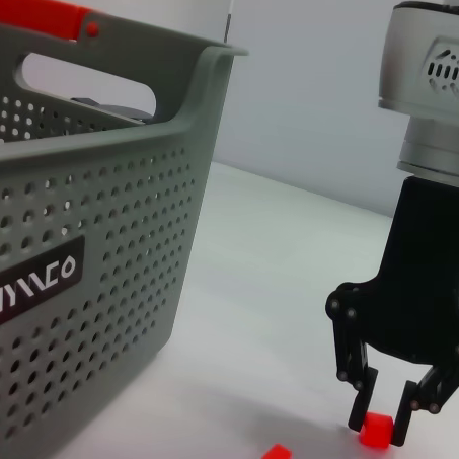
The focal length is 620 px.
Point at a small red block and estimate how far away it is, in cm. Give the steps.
Pixel: (376, 433)
Opposite edges: (362, 428), (392, 433)
Size in the image = sqrt((392 - 362)^2 + (433 - 428)^2) = 30 px
True size ≈ 1.7 cm
Depth = focal length * true size / size in the image = 620 * 1.7 / 30 = 35.1 cm
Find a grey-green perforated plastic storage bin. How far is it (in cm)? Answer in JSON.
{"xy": [76, 223], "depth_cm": 24.3}
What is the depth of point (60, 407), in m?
0.28
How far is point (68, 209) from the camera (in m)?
0.24
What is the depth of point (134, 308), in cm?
31.7
